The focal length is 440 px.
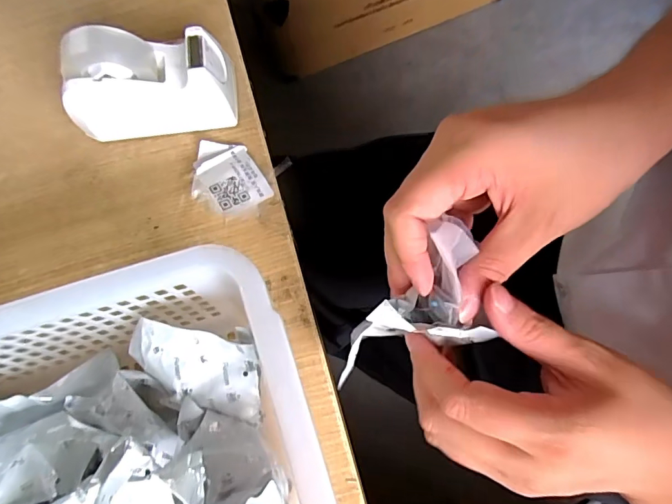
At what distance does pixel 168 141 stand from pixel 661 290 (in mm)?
371

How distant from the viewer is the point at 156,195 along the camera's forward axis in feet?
1.085

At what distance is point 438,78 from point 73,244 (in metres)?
1.237

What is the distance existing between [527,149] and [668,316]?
192 mm

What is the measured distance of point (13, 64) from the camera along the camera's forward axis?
356 mm

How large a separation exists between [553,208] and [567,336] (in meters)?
0.070

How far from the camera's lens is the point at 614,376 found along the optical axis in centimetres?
22.3

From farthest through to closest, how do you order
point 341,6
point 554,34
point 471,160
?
point 554,34 → point 341,6 → point 471,160

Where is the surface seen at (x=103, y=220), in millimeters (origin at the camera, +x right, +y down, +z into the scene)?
(-173, -23, 327)

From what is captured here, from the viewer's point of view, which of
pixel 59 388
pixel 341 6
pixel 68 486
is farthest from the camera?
pixel 341 6

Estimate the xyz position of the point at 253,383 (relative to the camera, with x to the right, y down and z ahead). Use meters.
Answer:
(-0.047, 0.075, 0.252)

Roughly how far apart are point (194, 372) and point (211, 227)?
0.115m

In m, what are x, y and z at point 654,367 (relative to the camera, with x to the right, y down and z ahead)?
(0.220, 0.080, 0.303)

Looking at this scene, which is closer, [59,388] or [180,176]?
[59,388]

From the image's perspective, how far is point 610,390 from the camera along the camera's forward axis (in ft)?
0.720

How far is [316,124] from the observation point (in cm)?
113.4

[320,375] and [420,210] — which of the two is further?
[320,375]

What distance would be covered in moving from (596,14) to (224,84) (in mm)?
1546

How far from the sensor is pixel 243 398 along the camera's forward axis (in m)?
0.255

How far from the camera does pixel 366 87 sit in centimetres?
127.2

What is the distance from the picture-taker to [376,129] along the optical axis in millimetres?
1167

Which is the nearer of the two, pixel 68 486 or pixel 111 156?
pixel 68 486

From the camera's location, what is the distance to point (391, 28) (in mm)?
1310
